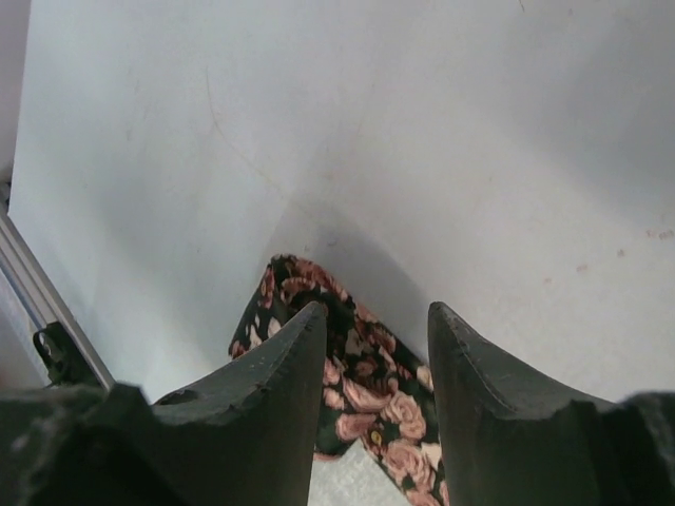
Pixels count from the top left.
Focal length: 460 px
Along the optical axis, what's the offset from the spot at [280, 72] to the spot at [51, 277]? 25.8 cm.
How far away does the spot at [514, 123] sit from the point where this was shot? 17.9 cm.
The spot at [236, 138] is how far from the spot at [470, 190]? 15.4 cm.
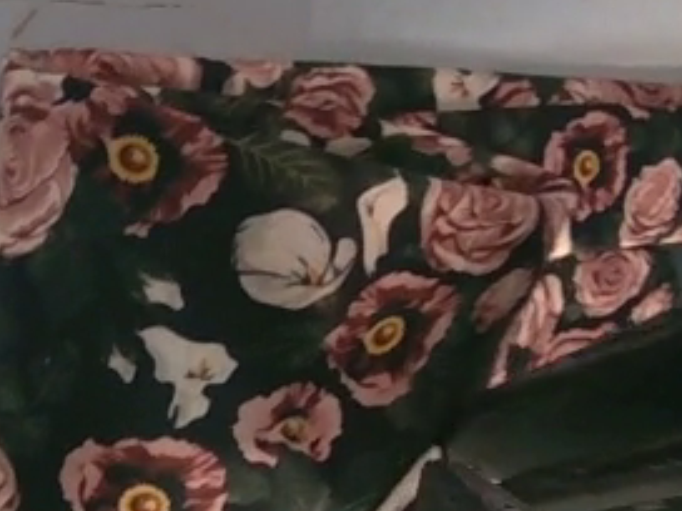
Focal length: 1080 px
How far away does the spot at [347, 43] sit from the point where this was shot? 20.8 cm.
The spot at [231, 494] is how far from the spot at [89, 28]? 7.9 cm.
